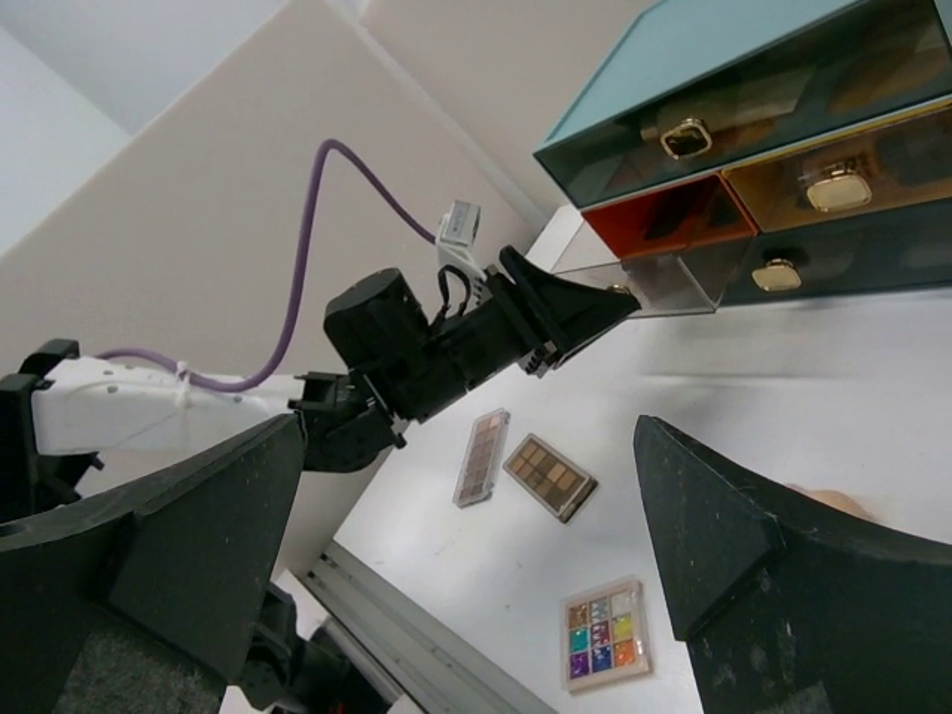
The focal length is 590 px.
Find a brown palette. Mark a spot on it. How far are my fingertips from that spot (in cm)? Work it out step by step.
Where the fingertips would meet: pixel (466, 428), depth ~ 14.9 cm
Brown palette: pixel (548, 476), depth ~ 59.6 cm
Forward = object depth - fingertip depth = 59.6 - 14.9 = 44.7 cm
Right of the fingertips ~ 6.6 cm
Down from the fingertips ~ 10.7 cm
Straight-line distance = sqrt(forward**2 + right**2 + down**2) = sqrt(44.7**2 + 6.6**2 + 10.7**2) = 46.4 cm
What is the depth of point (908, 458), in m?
0.37
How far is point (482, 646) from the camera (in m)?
0.52
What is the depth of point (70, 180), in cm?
184.4
